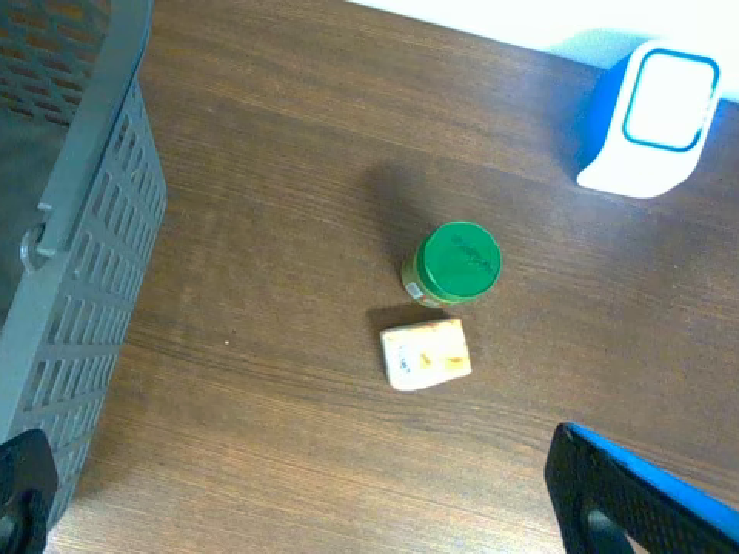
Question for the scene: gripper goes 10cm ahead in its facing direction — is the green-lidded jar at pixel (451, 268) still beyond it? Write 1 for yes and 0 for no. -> 1
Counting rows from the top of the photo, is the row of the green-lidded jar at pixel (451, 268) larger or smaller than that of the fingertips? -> Smaller
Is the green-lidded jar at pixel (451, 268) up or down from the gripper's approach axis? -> Down
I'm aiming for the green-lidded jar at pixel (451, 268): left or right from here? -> Right!
